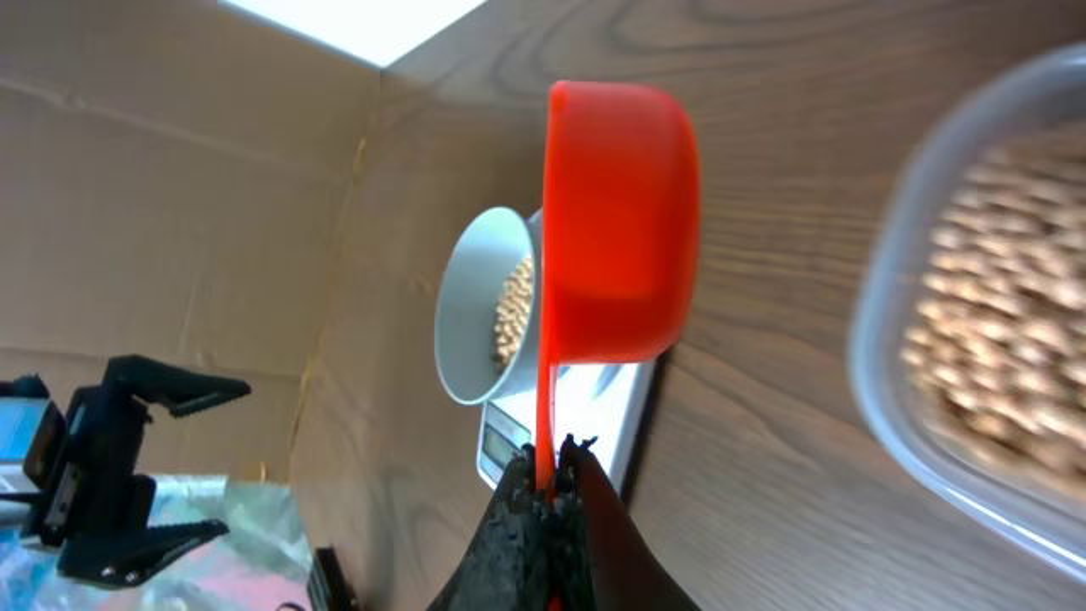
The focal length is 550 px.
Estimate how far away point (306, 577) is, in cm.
111.8
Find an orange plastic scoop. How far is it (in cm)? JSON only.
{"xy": [620, 184], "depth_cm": 9.3}
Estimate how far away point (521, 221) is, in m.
0.305
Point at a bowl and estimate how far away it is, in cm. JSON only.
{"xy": [499, 240], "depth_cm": 35.9}
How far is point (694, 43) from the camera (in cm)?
34.0
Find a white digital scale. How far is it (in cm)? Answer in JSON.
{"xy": [601, 392], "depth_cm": 31.6}
